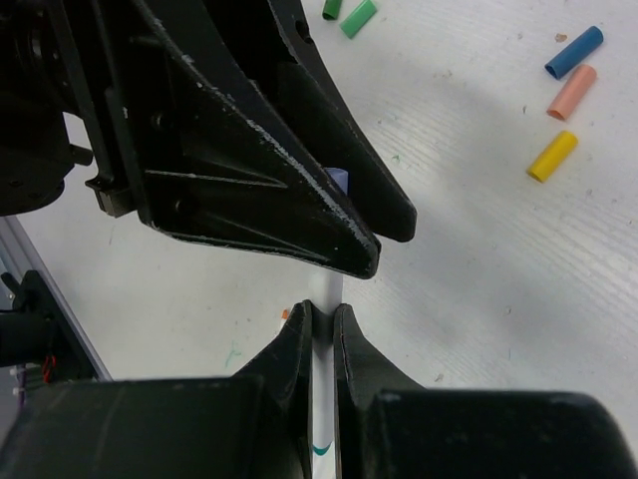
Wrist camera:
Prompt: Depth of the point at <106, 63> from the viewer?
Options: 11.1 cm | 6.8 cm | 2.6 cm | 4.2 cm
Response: 11.1 cm

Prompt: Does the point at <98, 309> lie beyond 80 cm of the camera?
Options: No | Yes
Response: No

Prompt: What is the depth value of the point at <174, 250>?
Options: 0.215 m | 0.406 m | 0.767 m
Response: 0.406 m

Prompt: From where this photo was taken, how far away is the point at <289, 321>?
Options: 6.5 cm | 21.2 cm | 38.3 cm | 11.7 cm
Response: 11.7 cm

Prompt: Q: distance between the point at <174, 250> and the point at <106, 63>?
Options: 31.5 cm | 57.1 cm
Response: 31.5 cm

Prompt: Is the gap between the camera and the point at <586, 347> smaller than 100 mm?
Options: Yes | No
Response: No

